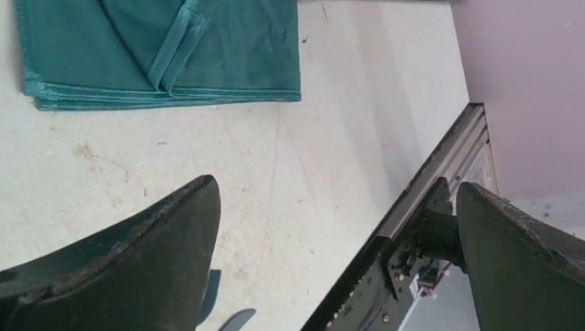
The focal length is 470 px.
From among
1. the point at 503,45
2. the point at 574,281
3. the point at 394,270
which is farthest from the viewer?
the point at 503,45

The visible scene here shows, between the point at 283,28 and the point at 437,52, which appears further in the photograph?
the point at 437,52

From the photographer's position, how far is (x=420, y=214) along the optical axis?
65.2cm

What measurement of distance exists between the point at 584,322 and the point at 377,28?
0.534 metres

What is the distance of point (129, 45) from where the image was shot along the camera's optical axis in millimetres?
328

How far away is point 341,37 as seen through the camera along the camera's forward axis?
0.509m

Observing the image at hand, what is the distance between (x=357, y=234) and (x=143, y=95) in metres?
0.310

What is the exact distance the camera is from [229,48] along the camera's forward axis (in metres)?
0.393

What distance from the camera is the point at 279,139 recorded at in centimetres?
44.9

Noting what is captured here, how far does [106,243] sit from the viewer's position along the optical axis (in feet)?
0.319

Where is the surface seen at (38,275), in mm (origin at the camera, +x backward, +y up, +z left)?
(-79, -17, 40)

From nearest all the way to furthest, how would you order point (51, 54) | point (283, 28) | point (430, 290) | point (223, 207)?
1. point (51, 54)
2. point (223, 207)
3. point (283, 28)
4. point (430, 290)

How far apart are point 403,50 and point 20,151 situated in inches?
18.44

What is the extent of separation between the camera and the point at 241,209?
0.419 metres

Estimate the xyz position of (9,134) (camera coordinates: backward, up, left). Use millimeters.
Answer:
(-284, 18, 161)

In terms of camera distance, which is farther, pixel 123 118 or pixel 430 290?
pixel 430 290

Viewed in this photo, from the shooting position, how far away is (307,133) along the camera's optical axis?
477mm

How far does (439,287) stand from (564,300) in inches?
27.21

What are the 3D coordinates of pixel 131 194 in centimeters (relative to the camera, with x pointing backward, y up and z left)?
(-34.3, -2.0, 11.1)

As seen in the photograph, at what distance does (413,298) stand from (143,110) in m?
0.474

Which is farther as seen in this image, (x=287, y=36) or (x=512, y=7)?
(x=512, y=7)

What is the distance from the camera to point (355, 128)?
0.540 metres

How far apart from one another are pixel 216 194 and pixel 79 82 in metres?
0.198
